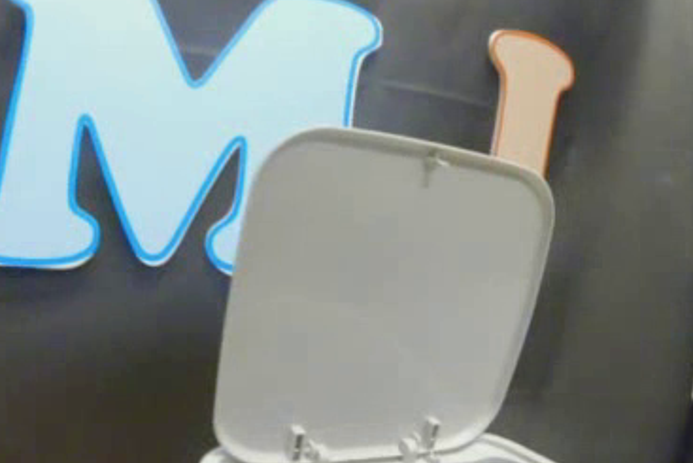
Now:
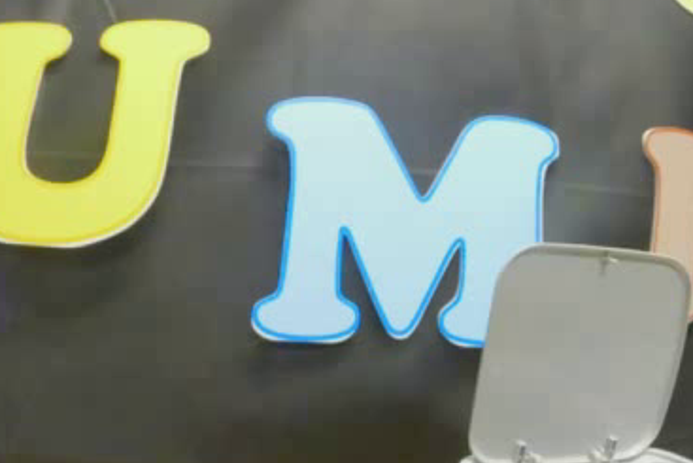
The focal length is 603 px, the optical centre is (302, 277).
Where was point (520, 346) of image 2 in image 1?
[297, 276]
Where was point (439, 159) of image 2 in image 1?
[222, 38]
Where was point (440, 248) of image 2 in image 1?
[213, 148]
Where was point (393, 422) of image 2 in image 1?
[150, 378]
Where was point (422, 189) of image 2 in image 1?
[194, 73]
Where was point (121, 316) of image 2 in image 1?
out of view
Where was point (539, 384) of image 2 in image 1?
[327, 335]
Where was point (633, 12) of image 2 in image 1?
out of view
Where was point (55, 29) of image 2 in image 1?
out of view
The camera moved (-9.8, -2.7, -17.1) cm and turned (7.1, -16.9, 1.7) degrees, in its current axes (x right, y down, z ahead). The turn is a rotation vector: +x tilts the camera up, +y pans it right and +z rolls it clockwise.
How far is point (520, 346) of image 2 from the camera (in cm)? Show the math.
Same point in image 1: (297, 276)
Lens distortion: too large to triangulate
Estimated depth ≈ 48.8 cm
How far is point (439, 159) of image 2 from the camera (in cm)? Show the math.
Same point in image 1: (222, 38)
Lens distortion: too large to triangulate
Estimated depth ≈ 79.6 cm
